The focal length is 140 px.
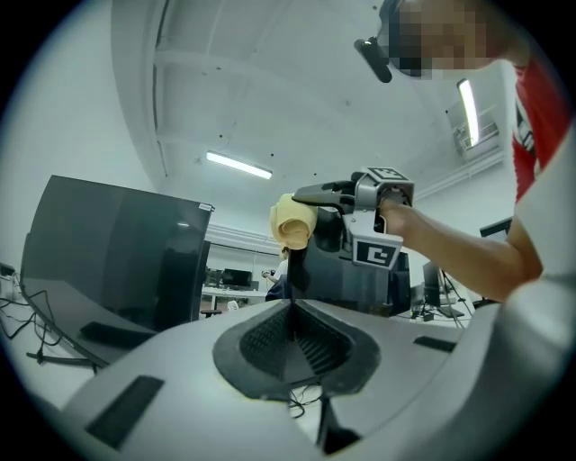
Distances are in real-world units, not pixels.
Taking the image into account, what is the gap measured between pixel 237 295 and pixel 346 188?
2767mm

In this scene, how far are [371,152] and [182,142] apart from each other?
12.957ft

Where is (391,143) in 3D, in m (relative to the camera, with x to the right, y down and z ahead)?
(1.994, -1.693, 2.002)

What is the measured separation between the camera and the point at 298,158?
2.656 metres

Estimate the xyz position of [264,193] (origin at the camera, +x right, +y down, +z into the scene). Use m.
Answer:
(-0.709, -1.040, 3.677)

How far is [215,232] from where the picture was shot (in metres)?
2.990

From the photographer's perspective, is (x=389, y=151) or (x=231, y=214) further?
(x=231, y=214)

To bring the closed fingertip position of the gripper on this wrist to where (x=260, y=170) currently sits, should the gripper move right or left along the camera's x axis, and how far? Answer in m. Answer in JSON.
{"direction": "left", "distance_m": 0.518}

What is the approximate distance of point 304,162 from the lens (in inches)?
107.82

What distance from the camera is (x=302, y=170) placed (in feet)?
9.636

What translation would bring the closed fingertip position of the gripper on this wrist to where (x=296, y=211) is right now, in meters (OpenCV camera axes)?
(0.003, -0.084, 0.103)

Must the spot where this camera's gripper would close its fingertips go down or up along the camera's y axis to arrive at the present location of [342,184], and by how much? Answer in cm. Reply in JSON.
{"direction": "up", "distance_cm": 12.9}

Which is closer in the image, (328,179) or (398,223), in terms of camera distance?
(398,223)

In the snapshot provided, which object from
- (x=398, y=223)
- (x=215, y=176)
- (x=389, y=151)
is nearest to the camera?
(x=398, y=223)

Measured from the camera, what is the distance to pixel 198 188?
10.486ft

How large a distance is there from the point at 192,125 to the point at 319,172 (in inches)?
111.45

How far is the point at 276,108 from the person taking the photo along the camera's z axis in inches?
68.24

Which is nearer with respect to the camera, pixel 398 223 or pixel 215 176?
pixel 398 223

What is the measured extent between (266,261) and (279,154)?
2754 mm

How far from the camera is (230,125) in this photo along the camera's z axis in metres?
1.977

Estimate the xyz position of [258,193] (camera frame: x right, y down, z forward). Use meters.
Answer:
(-0.864, -1.046, 3.684)

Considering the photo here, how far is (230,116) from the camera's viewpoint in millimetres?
1822

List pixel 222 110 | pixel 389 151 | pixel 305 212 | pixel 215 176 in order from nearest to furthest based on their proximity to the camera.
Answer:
pixel 305 212
pixel 222 110
pixel 389 151
pixel 215 176

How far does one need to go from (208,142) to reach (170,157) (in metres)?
1.218

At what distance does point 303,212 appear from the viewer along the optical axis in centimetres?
21.2

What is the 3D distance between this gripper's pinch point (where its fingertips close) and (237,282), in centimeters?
329.8

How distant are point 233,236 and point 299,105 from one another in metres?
2.973
